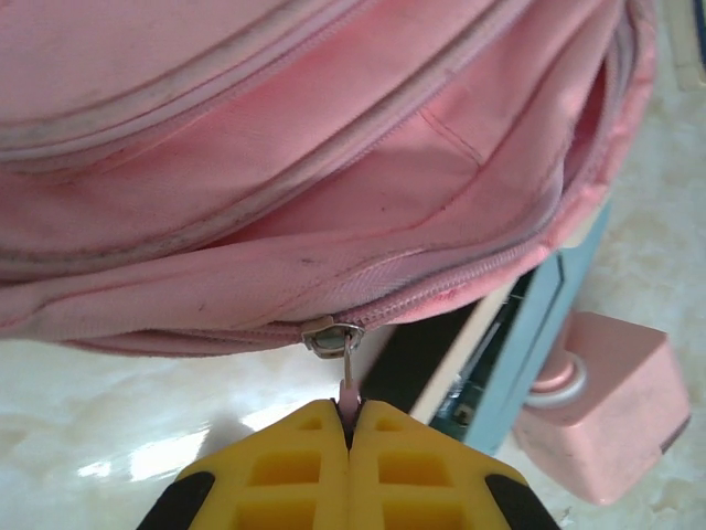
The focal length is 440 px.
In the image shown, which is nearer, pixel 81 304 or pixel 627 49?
pixel 81 304

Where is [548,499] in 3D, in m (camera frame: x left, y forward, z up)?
(-0.130, 0.274, -0.147)

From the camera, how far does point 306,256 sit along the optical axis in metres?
0.100

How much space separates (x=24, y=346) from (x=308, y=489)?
146 millimetres

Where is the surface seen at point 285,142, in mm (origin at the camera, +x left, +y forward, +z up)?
(18, 131, 38)

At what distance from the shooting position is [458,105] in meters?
0.140

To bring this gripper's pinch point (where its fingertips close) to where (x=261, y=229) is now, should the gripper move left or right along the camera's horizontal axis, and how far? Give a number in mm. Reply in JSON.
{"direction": "left", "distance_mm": 27}

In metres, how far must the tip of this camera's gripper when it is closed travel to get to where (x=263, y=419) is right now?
0.112

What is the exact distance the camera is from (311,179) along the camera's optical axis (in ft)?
0.437

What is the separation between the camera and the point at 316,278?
0.319 feet

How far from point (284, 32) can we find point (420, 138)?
0.052 m

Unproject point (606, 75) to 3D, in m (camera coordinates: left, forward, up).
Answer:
(-0.084, 0.139, 0.062)

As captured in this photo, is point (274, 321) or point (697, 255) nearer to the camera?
point (274, 321)

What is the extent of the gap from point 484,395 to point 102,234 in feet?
0.543

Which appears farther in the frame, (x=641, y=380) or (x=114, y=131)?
(x=641, y=380)

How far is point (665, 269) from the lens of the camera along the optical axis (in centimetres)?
28.6

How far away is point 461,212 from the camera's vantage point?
0.134 meters

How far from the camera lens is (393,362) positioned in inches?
7.84

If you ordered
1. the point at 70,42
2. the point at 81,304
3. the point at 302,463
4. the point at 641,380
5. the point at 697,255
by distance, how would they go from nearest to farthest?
1. the point at 302,463
2. the point at 81,304
3. the point at 70,42
4. the point at 641,380
5. the point at 697,255

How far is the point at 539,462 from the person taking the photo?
24.5 centimetres

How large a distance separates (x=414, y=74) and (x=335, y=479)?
4.74 inches

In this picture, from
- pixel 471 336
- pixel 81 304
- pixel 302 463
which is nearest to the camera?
pixel 302 463

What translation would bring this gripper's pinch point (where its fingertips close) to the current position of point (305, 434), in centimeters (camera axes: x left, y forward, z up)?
(0.8, -1.8, 0.5)

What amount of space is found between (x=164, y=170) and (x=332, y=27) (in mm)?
66

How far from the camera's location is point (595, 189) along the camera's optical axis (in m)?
0.142

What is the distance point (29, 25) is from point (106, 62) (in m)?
0.022

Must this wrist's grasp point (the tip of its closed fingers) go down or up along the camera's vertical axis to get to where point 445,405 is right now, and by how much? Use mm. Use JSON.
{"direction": "down", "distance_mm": 29}
